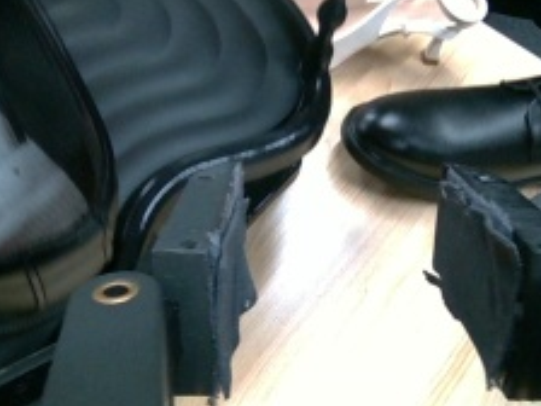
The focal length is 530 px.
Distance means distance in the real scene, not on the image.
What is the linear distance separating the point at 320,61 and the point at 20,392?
26.8 centimetres

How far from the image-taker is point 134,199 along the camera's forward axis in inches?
9.66

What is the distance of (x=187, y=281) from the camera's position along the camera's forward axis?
0.077 meters

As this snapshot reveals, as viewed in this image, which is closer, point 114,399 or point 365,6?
point 114,399

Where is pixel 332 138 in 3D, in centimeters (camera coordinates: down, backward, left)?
(-5.2, -42.7, -5.1)

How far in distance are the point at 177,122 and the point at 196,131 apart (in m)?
0.011

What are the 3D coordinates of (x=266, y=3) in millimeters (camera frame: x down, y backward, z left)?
(-118, -310, 2)

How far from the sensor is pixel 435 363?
1.123 ft

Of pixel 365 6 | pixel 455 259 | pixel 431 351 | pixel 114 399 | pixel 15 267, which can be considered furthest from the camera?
pixel 365 6

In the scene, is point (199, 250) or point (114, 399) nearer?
point (114, 399)

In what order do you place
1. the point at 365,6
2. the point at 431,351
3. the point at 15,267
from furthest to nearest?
the point at 365,6 → the point at 431,351 → the point at 15,267

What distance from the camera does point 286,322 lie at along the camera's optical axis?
1.123ft

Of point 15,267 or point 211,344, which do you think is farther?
point 15,267

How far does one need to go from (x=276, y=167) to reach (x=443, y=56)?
29.8 cm

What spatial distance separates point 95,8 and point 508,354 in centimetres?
27.0

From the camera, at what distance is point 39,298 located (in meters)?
0.204

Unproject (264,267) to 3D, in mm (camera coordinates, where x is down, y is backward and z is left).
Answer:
(44, -360, 4)

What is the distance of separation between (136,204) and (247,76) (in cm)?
10.6

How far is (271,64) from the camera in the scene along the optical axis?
0.309 m

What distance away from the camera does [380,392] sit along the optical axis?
1.076 ft

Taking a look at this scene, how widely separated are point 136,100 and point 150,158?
34mm

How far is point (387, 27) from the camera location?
442 millimetres

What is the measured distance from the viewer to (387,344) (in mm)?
345
